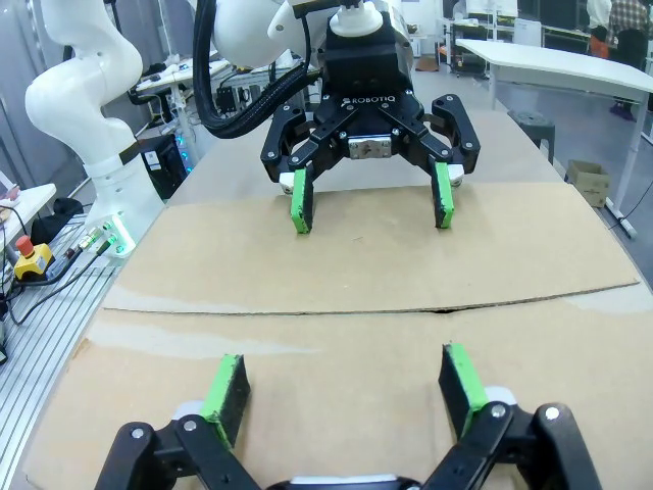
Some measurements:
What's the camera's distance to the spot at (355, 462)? 11.6 cm
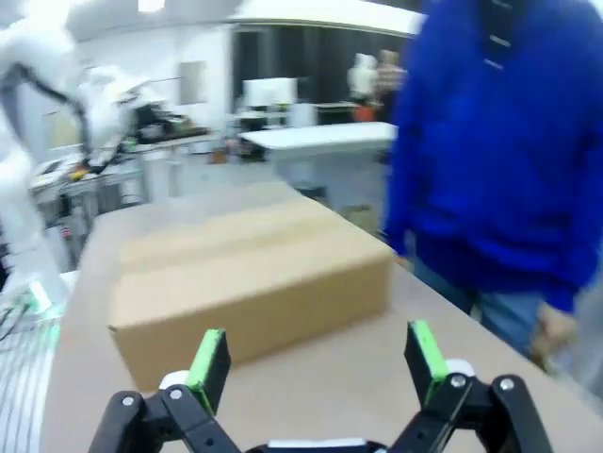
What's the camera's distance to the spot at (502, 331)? 58.1 cm
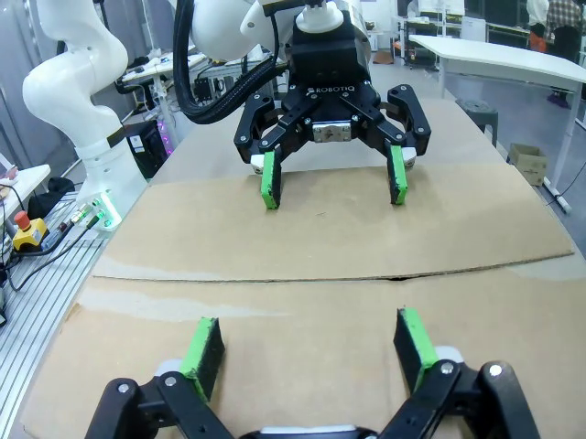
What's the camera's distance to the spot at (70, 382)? 13.4 cm
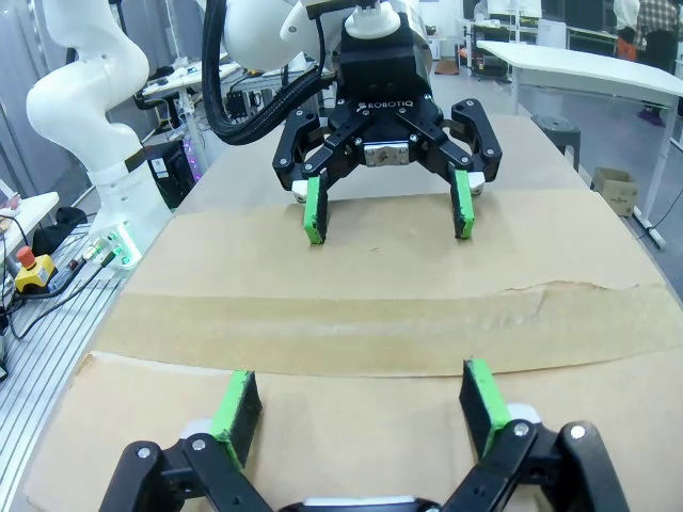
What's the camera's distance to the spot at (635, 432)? 10.6 cm
